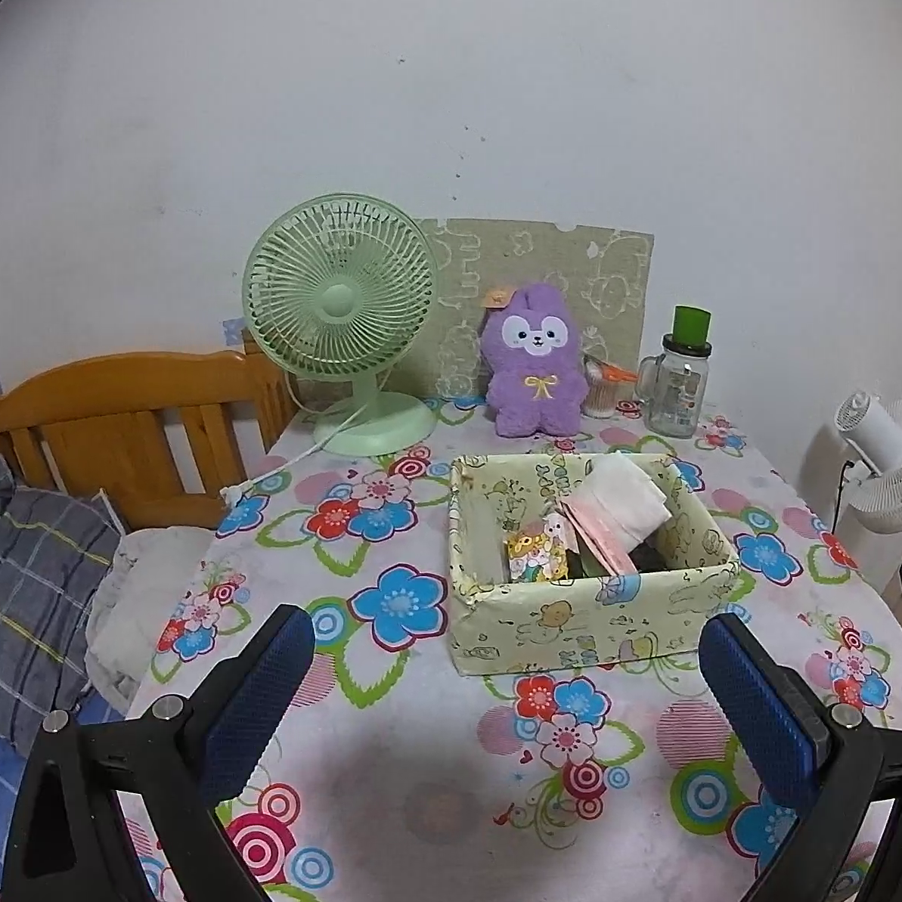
[request] With the camera turning rightward, would whatever is at the centre of the current view leave the shot later or earlier than the pale yellow box @ x=618, y=618?
[reply] Earlier.
[request] To shove the pale yellow box @ x=618, y=618 toward the middle of the image, which side of it do you press on, right or left?
[reply] Right.
